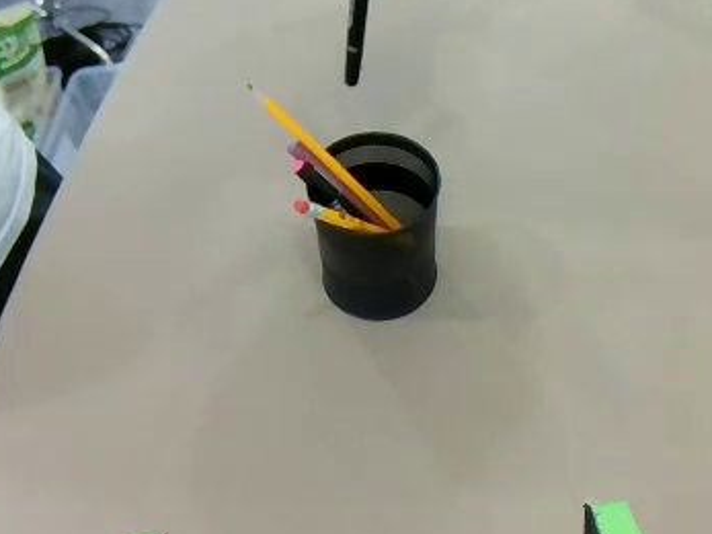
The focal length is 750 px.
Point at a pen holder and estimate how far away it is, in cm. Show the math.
Location: (378, 276)
Opposite edges: (372, 319), (380, 134)
Apparent size = √((380 − 372)² + (319 − 134)²) = 185 px
True size ≈ 12.5 cm
Distance from the camera = focal length × true size / apparent size = 750 × 12.5 / 185 = 50.7 cm
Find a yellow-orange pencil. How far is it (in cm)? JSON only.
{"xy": [319, 212], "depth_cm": 45.2}
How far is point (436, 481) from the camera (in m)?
0.457
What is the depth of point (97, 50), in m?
2.050
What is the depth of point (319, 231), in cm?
46.3
